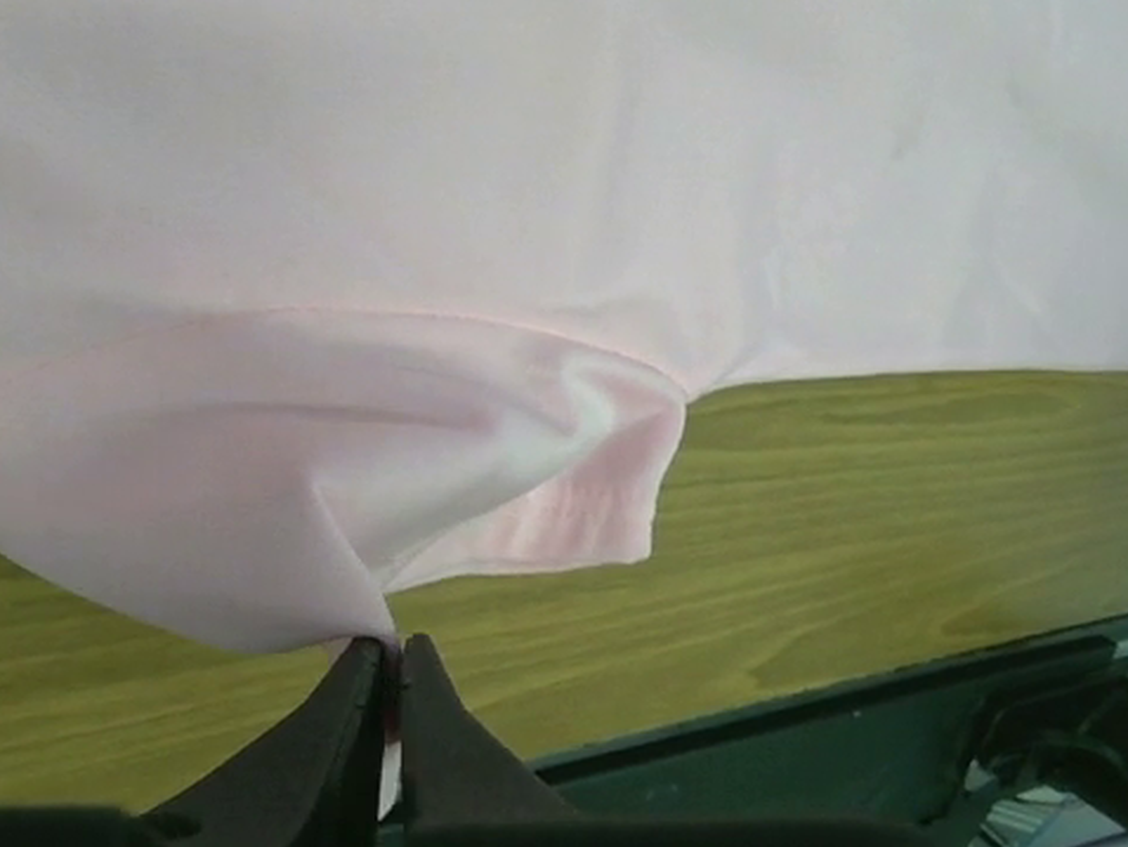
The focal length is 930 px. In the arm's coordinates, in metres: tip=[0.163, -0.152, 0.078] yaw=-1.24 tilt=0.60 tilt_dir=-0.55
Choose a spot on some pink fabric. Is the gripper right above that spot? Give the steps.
Pink fabric: pixel (289, 291)
Spot straight below the gripper: (314, 557)
Error right in the image ≈ 0.010 m (measured parallel to the ground, though from here the point appears left of the landing spot)
Error up in the image ≈ 0.041 m
Image right, in the arm's axes = (cos(yaw), sin(yaw)) = (cos(-1.24), sin(-1.24)) = (0.325, -0.946)
Image up, in the arm's axes = (-sin(yaw), cos(yaw)) = (0.946, 0.325)
Move = error right × image right + error up × image up = 0.010 × (0.325, -0.946) + 0.041 × (0.946, 0.325) = (0.042, 0.004) m
New position = tip + move = (0.163, -0.152) + (0.042, 0.004) = (0.205, -0.148) m
Length of the move = √(0.042² + 0.004²) = 0.042 m
Lined up (within 0.02 m)? 0.042 ≥ 0.02, so no
